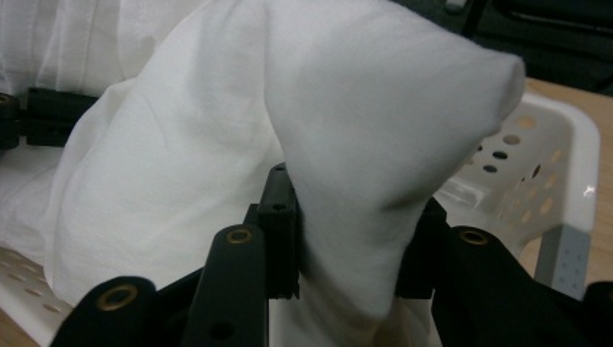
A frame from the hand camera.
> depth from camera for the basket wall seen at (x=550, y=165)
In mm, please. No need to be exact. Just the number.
159
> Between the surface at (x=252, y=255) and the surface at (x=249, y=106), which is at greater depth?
surface at (x=249, y=106)
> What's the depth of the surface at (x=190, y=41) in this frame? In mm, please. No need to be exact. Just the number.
117
